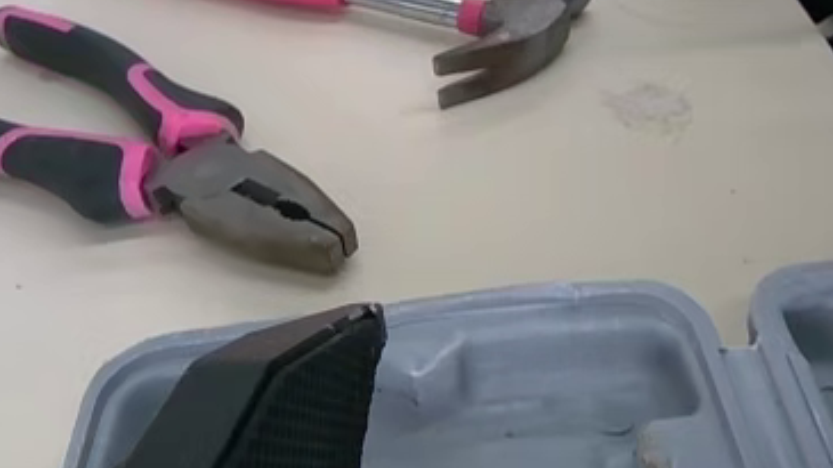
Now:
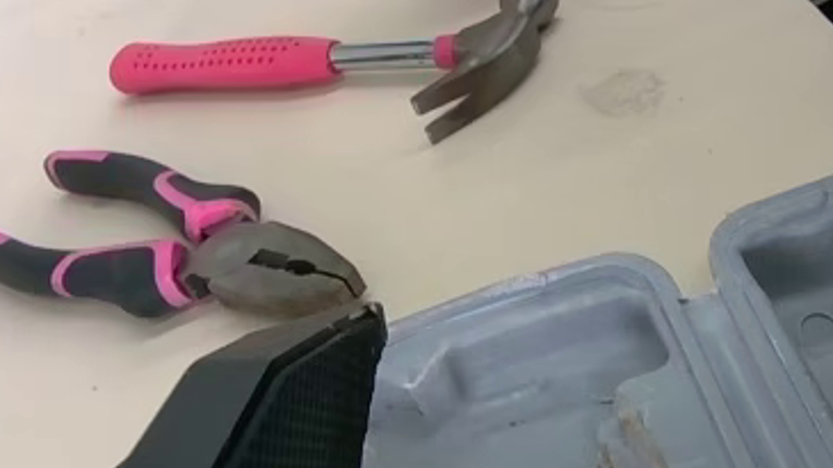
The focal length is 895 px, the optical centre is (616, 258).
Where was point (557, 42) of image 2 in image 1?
[584, 36]
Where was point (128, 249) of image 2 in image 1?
[91, 142]
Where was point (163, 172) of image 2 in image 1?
[138, 63]
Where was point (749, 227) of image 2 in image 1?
[794, 288]
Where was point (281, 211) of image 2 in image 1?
[268, 139]
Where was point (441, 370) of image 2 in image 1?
[451, 365]
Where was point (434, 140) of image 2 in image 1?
[444, 105]
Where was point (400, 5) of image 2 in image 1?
out of view
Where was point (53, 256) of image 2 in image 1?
out of view
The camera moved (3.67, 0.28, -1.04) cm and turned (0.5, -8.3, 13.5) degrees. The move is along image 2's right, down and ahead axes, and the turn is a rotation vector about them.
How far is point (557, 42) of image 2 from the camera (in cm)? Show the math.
In image 1: (584, 36)
Lens distortion: small
With the camera's turn undone = (584, 36) rotated by (-0.5, 8.3, -13.5) degrees = (663, 42)
Disparity in x = 663 - 557 = 106 px
Pixels from centre = 663 - 616 = 47 px
Depth = (focal length * move right - pixels from centre * move ahead) / disparity = (895 * 3.67 - 47 * (-1.04)) / 106 = (3284.65 - (-48.88)) / 106 = 3333.53 / 106 = 31.4 cm
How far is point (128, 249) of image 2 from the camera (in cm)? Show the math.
In image 1: (91, 142)
Lens distortion: small
With the camera's turn undone = (91, 142) rotated by (-0.5, 8.3, -13.5) degrees = (241, 260)
Disparity in x = 241 - 128 = 113 px
Pixels from centre = 241 - 616 = -375 px
Depth = (focal length * move right - pixels from centre * move ahead) / disparity = (895 * 3.67 - (-375) * (-1.04)) / 113 = (3284.65 - 390) / 113 = 2894.65 / 113 = 25.6 cm
